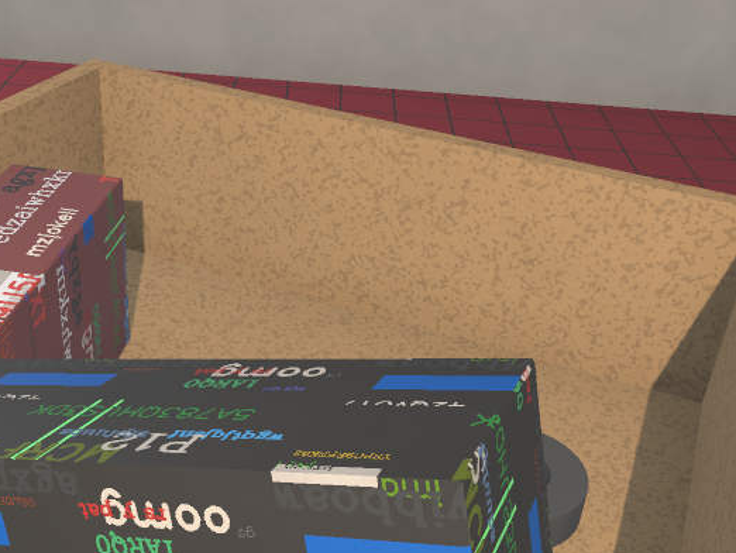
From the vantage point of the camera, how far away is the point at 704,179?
841 mm

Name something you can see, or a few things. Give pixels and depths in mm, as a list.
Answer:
- box (196,542): 223 mm

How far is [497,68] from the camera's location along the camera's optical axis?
964 millimetres

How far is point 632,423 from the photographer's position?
53.0 cm

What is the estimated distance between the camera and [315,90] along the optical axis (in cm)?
94.9

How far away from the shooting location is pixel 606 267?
1.762ft

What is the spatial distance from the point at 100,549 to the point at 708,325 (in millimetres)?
385

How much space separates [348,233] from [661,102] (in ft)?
1.696

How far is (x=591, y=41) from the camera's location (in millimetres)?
953

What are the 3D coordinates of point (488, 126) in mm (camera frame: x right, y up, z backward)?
(108, 134, -907)

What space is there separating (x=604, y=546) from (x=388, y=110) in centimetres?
55.1

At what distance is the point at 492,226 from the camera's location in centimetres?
55.0

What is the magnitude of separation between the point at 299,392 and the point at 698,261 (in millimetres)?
326

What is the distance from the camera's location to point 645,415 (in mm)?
538

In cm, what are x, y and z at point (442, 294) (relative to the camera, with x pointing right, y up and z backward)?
(4.3, -1.0, -58.0)
